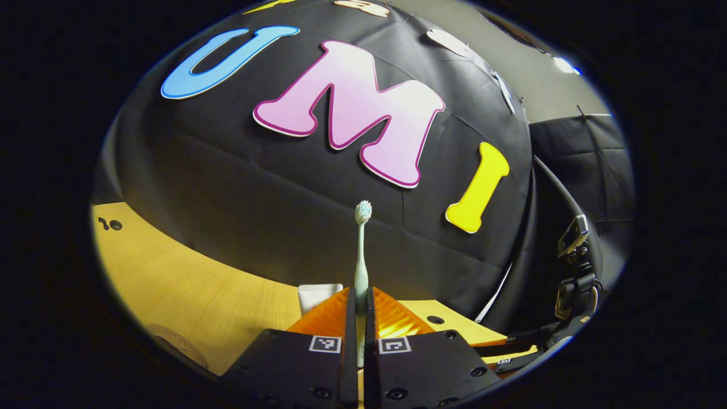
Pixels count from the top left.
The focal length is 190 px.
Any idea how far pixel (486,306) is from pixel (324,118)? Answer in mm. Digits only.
1007
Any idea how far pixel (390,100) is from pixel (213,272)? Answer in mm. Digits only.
536
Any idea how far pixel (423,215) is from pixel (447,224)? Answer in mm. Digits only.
90
